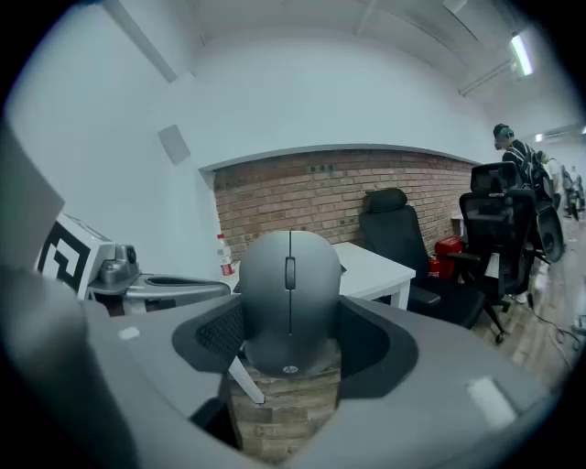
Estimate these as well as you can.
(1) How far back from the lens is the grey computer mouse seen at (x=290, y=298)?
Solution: About 0.072 metres.
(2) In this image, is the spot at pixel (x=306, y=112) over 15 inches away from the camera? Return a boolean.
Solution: True
